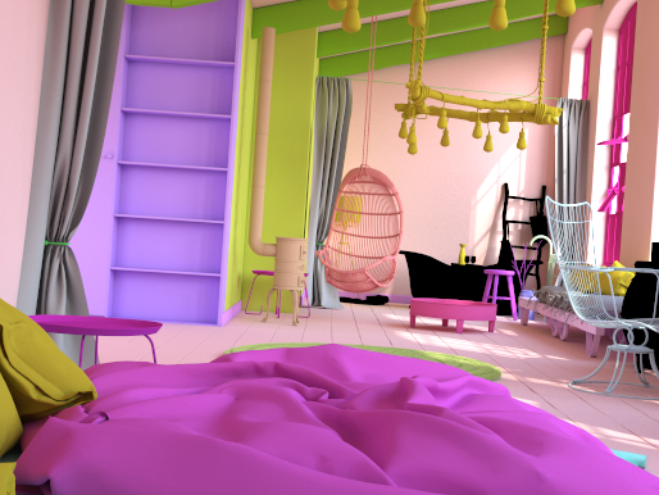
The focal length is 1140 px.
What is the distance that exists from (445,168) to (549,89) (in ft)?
5.93

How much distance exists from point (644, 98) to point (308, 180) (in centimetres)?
422

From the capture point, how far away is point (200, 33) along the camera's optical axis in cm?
1034

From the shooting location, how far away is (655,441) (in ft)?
17.7

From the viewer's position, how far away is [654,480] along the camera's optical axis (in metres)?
3.18

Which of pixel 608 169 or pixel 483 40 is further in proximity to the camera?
pixel 483 40

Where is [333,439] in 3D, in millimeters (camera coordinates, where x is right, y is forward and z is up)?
(11, 2732, -460)

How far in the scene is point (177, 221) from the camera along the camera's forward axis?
10.4 meters

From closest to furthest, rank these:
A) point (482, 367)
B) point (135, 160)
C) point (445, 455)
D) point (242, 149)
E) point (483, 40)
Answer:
point (445, 455) < point (482, 367) < point (135, 160) < point (242, 149) < point (483, 40)

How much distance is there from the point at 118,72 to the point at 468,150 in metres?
6.65

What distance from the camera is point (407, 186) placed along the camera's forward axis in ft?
51.1

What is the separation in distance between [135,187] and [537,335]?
14.1 feet

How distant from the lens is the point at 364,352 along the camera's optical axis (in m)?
4.00

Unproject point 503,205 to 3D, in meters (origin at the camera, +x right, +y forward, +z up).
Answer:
(2.39, 15.58, 0.57)

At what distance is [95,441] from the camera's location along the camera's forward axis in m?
2.55

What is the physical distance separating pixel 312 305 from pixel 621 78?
4495mm

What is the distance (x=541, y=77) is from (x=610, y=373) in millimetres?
3684

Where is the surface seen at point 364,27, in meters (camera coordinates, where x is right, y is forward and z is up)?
(0.42, 13.35, 2.58)

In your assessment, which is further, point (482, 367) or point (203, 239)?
point (203, 239)

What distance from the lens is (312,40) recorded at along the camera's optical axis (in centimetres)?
1230

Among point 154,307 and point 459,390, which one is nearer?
point 459,390

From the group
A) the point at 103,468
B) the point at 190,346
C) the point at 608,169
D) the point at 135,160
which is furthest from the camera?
the point at 608,169

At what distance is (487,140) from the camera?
1150cm
